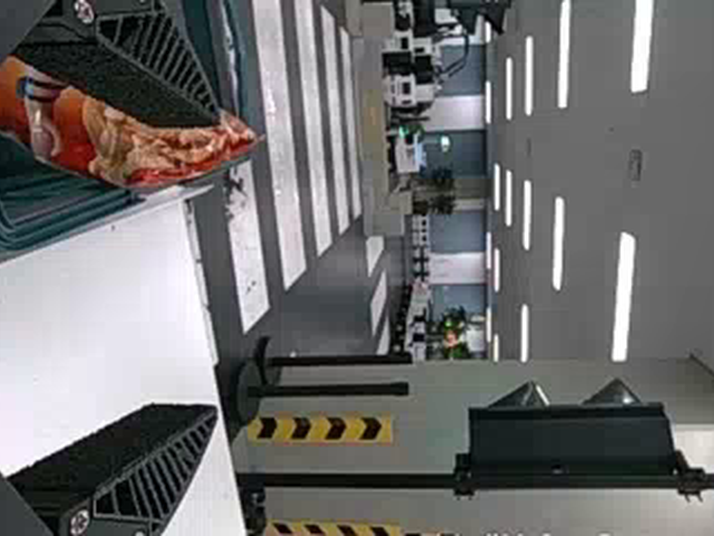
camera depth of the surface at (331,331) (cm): 468
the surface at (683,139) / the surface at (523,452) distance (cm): 252
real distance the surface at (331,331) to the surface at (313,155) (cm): 166
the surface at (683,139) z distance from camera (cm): 299
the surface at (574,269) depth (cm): 558
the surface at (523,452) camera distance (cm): 171
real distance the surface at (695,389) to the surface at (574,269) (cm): 316
